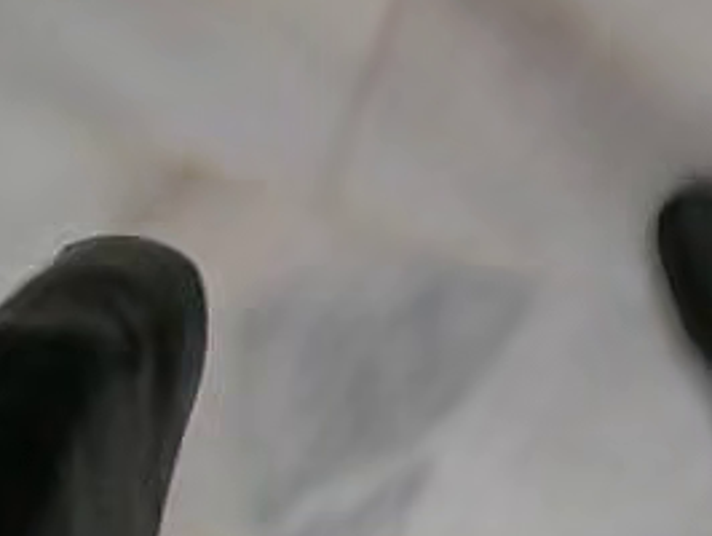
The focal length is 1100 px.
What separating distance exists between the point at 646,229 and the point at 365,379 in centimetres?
18.8

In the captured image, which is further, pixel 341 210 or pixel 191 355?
pixel 341 210

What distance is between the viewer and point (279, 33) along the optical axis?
624 mm

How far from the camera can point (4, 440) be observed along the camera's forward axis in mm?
68

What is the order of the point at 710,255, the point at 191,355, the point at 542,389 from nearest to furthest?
the point at 191,355 → the point at 710,255 → the point at 542,389

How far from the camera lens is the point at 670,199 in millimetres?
605

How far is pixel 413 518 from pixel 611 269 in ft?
0.641

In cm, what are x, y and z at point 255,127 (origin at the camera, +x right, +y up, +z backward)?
(-5.7, 8.1, -63.8)

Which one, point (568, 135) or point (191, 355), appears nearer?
point (191, 355)

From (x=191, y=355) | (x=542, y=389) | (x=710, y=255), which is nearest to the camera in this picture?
(x=191, y=355)

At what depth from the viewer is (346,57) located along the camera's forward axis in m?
0.620

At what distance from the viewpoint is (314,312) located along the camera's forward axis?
25.86 inches

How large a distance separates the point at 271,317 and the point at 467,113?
16.8 cm

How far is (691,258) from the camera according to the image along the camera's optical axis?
58.5cm

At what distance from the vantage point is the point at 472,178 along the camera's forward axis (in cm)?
62.2

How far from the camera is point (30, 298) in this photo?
0.086 meters

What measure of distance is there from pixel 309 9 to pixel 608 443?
0.305 meters

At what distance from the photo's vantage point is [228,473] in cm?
69.1

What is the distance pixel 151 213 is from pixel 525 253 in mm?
222

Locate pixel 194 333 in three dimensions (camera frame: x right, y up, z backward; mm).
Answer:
(-14, -6, -102)

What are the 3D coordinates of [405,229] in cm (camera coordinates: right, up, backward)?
(3.0, 2.2, -63.5)

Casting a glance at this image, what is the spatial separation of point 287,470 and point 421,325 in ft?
0.411
